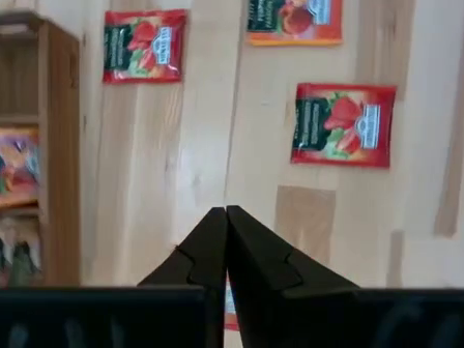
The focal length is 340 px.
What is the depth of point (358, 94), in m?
0.26
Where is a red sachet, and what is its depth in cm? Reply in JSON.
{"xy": [145, 33], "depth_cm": 29.6}
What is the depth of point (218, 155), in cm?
28.7
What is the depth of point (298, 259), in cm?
7.0
